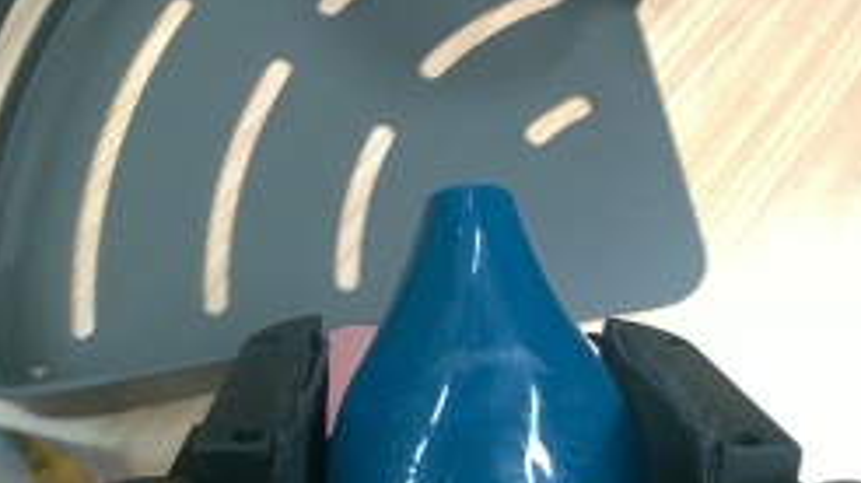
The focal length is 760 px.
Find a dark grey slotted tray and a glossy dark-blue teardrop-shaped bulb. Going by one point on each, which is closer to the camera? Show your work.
Dark grey slotted tray: at (596, 183), depth: about 24.1 cm
Glossy dark-blue teardrop-shaped bulb: at (488, 474), depth: about 8.6 cm
Comparison: 8.6 < 24.1
Closer to the camera: glossy dark-blue teardrop-shaped bulb
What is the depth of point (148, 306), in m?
0.23
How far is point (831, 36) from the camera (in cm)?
25.4
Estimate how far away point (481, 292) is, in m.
0.09
